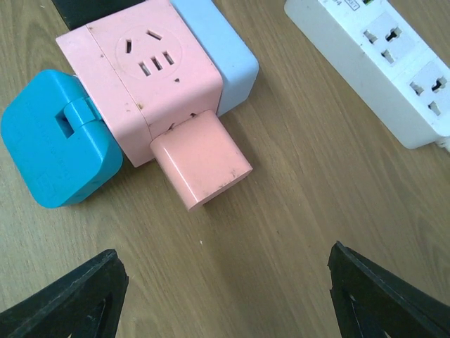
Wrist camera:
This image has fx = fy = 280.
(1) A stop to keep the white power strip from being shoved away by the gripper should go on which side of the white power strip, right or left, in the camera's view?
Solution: Right.
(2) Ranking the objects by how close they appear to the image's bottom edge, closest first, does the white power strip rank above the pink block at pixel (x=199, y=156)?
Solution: No.
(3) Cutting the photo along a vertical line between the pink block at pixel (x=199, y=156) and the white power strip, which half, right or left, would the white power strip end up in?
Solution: Right.
